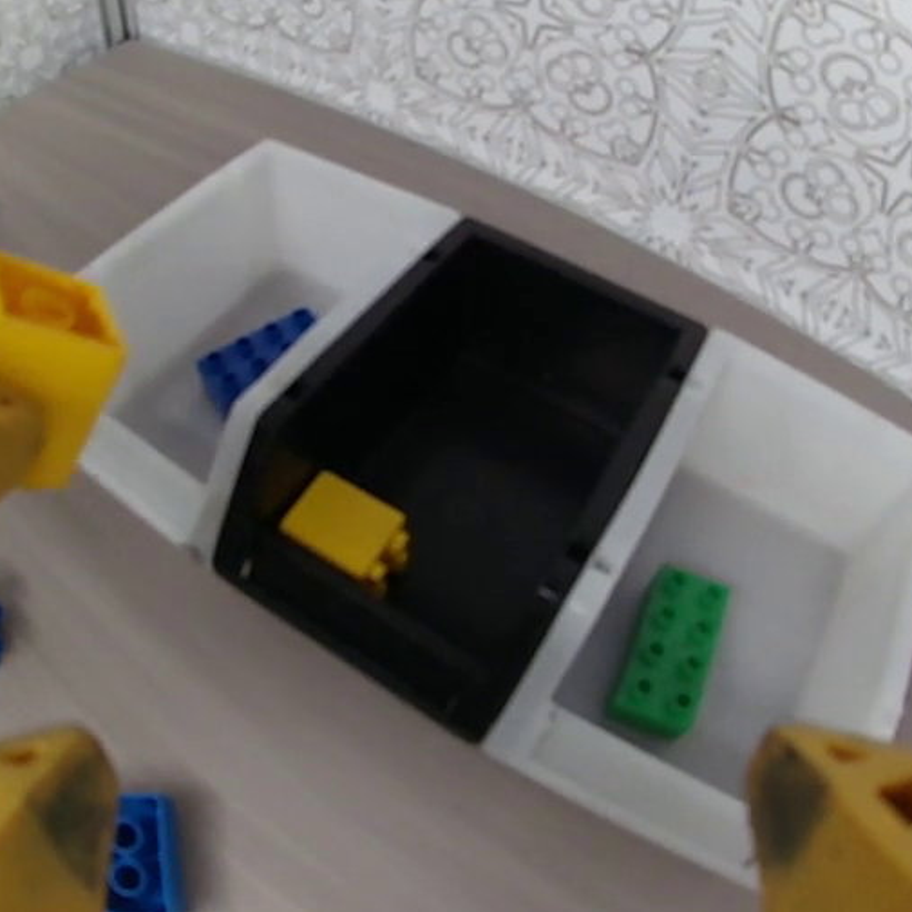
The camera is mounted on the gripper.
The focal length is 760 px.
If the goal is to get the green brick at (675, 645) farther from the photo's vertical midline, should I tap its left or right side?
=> left
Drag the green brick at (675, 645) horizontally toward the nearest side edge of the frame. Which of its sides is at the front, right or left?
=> right
